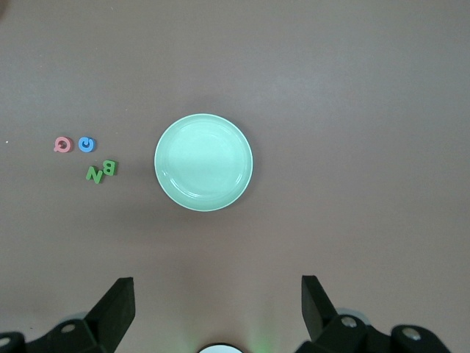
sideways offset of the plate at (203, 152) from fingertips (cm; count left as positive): 5.5
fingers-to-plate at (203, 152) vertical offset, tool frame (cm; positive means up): 6.2
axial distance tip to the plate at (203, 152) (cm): 43.6
